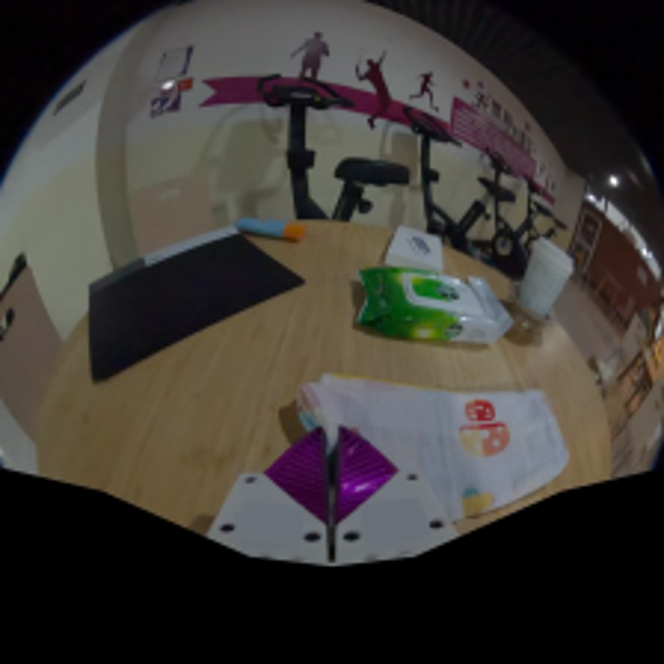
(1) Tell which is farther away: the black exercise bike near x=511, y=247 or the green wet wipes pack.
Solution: black exercise bike
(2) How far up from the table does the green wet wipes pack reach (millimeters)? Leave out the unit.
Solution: 47
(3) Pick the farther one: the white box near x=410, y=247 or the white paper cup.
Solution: white box
